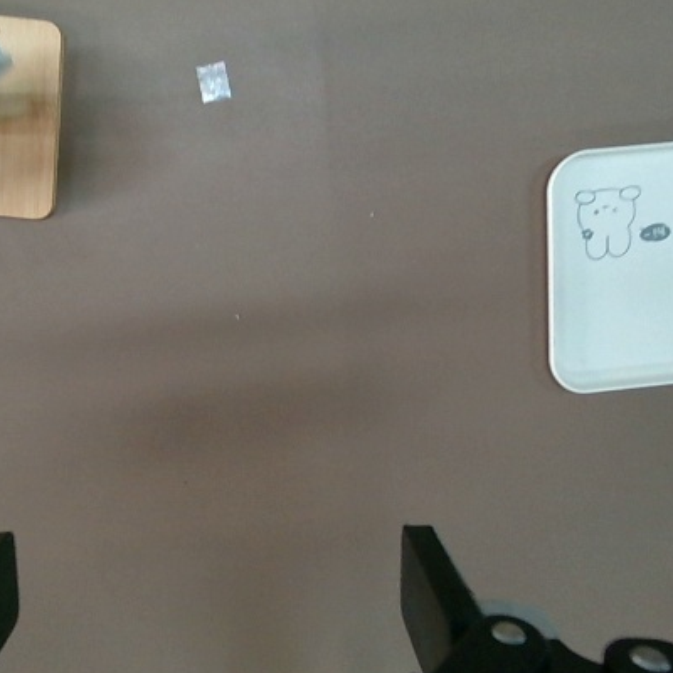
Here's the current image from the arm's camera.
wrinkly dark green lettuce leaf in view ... no
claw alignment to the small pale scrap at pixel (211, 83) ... 2.6 cm left, 20.5 cm up
